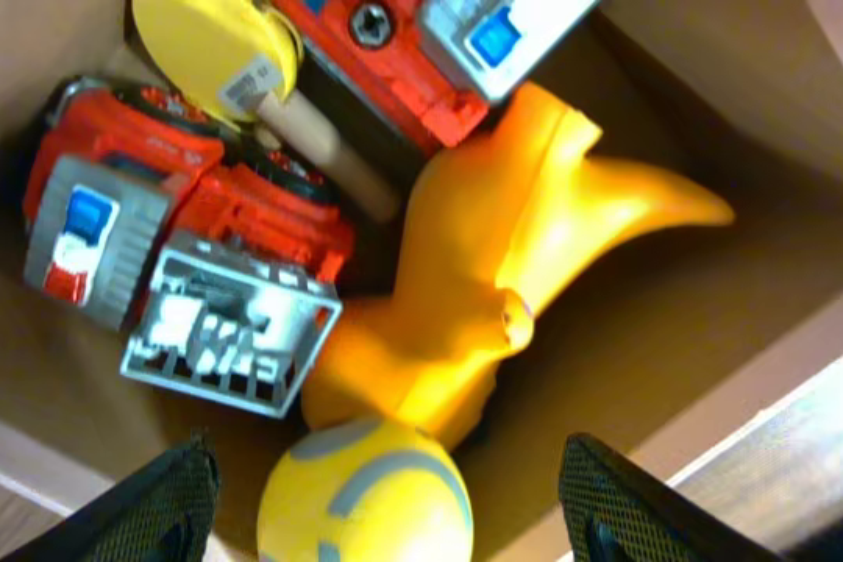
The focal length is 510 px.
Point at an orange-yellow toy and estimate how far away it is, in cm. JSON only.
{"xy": [523, 208], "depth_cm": 13.9}
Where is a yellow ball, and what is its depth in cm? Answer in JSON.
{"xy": [364, 500], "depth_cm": 11.9}
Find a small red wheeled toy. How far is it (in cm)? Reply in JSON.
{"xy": [191, 247], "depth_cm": 11.7}
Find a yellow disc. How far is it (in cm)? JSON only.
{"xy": [222, 44], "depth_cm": 14.2}
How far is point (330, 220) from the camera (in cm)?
15.5
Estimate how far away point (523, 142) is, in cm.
13.5
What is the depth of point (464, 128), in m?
0.12
